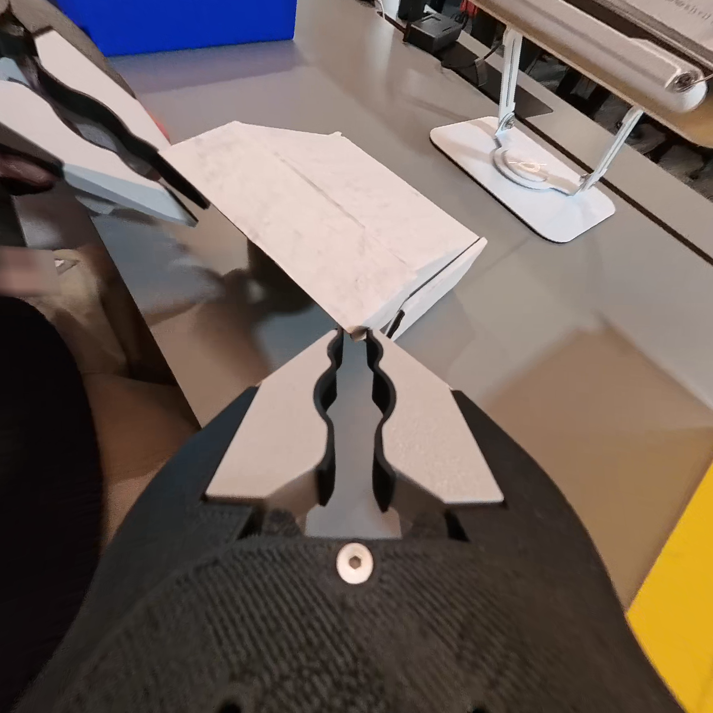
Input: how far away is point x=106, y=337 from point x=350, y=221
A: 53.4 centimetres B: 220.5 centimetres C: 26.3 centimetres D: 108.5 centimetres
Output: C
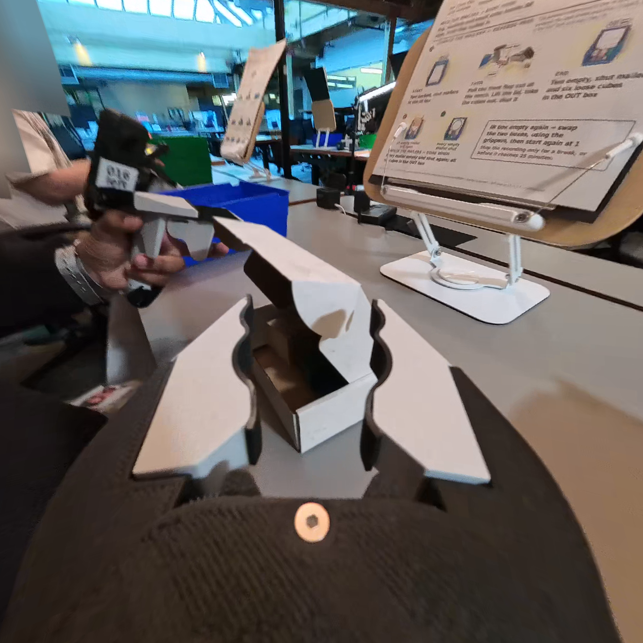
Input: how far away is point x=598, y=516 from point x=357, y=111
A: 136.1 centimetres B: 255.4 centimetres
Output: B
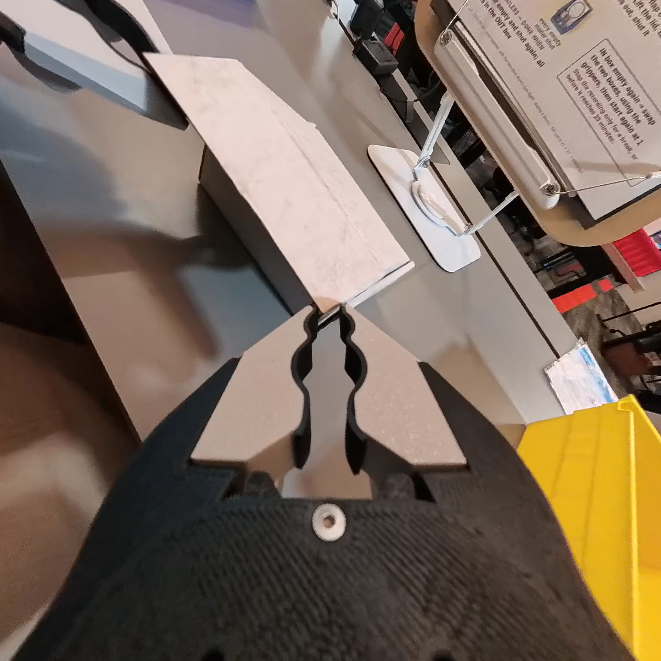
Input: how far away is point x=285, y=441 from point x=533, y=238
A: 690.9 centimetres B: 447.0 centimetres C: 289.3 centimetres D: 1067.7 centimetres
Output: B
